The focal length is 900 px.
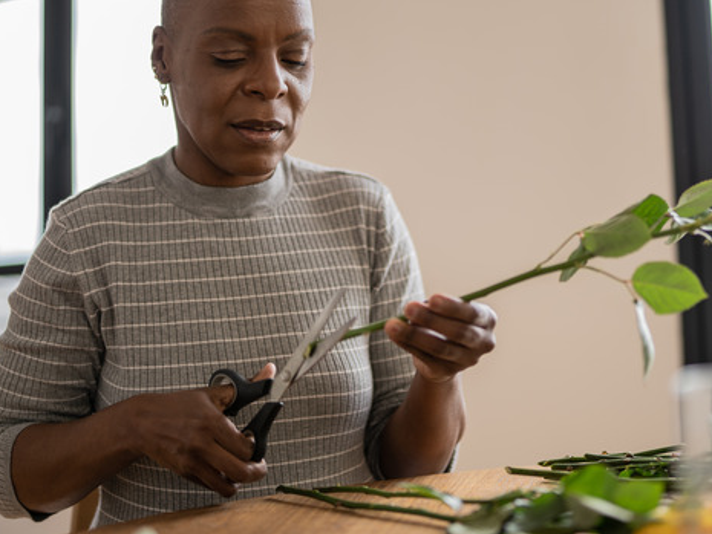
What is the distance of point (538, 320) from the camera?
2164 millimetres

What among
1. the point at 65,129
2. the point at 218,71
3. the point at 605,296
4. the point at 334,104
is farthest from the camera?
the point at 65,129

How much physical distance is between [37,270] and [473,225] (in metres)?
1.30

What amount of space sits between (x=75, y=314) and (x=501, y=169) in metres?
1.30

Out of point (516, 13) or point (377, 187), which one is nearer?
point (377, 187)

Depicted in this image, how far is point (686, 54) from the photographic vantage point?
2.01 metres

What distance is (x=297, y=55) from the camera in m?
1.20

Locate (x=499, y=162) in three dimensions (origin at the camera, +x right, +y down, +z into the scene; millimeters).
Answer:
(363, -263, 2237)

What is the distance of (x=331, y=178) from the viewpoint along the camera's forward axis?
1386 mm

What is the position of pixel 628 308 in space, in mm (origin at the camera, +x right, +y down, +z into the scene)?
(634, 96, 2044)

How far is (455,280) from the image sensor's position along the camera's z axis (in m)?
2.32

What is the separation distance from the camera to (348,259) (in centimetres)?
132

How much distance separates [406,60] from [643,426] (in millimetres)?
1141

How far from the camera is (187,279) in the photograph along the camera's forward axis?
1.25 m

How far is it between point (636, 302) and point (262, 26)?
0.63 m

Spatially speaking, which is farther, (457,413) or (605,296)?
(605,296)

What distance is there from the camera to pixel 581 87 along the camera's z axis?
6.94ft

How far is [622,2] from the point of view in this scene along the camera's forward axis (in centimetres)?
206

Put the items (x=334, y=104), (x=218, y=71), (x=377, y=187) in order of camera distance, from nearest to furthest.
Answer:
(x=218, y=71)
(x=377, y=187)
(x=334, y=104)

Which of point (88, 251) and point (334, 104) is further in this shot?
point (334, 104)

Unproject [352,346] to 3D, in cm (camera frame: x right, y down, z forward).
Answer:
(0, 11, 125)

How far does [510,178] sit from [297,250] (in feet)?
3.45

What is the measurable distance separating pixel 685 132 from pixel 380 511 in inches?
57.0
